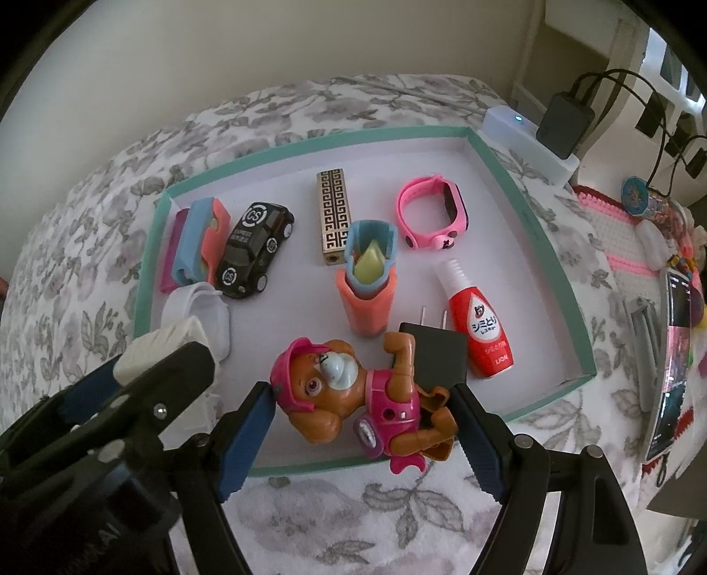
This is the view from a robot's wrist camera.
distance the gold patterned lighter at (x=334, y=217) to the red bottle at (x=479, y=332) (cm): 11.8
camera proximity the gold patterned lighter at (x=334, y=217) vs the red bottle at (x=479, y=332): red bottle
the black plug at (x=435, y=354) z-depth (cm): 13.1
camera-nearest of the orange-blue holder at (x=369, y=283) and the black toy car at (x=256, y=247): orange-blue holder
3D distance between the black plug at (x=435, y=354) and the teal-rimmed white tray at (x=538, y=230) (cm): 12.3
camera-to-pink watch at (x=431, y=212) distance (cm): 19.3
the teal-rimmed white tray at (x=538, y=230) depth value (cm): 15.8
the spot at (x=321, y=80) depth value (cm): 29.5
